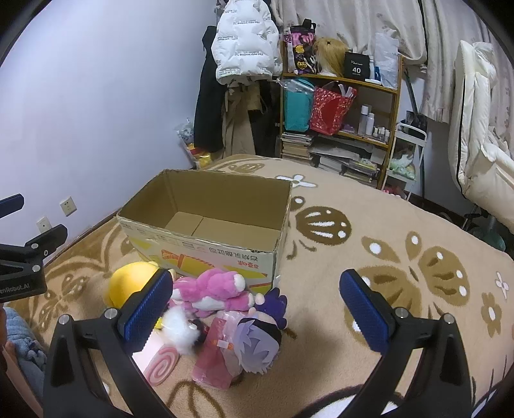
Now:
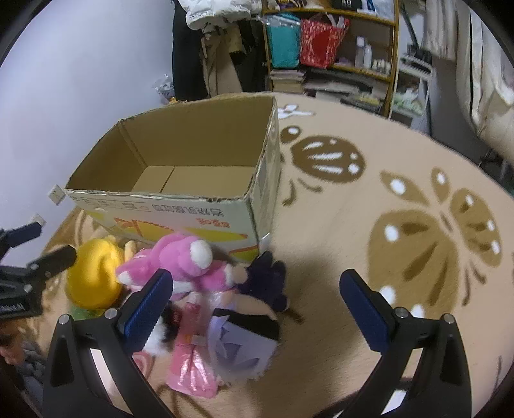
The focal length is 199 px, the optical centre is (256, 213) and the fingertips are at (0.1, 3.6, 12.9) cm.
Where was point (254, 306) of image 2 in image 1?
[268, 318]
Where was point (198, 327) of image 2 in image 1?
[223, 335]
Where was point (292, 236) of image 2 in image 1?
[292, 281]
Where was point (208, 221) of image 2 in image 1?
[245, 263]
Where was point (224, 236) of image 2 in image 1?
[251, 274]
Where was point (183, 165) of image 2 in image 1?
[211, 217]
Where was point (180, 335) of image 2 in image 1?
[208, 341]
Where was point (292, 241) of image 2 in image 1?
[292, 284]
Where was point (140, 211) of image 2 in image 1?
[195, 250]
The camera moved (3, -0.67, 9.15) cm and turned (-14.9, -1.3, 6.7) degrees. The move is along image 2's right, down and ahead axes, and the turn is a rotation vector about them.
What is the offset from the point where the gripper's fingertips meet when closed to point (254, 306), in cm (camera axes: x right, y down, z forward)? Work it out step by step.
Match in image 1: (268, 318)
Lens distortion: too large to triangulate
Depth by eye ≈ 13.1 cm
Right of the camera ≈ -0.2 cm
Down from the camera ≈ 6.6 cm
Offset = (right, down, depth) - fingertips = (-0.2, 6.6, 13.1) - (0.1, 3.6, 12.9) = (-0.3, 3.0, 0.2) cm
Would closing now pinch that exact spot? no
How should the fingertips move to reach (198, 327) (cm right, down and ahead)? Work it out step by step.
Match in image 1: (223, 335)
Lens distortion: too large to triangulate
Depth by eye ≈ 14.9 cm
Right of the camera ≈ -5.1 cm
Down from the camera ≈ 10.1 cm
Offset = (right, down, depth) - fingertips = (-5.1, 10.1, 14.9) - (0.1, 3.6, 12.9) = (-5.2, 6.5, 2.0) cm
Would closing now pinch that exact spot? no
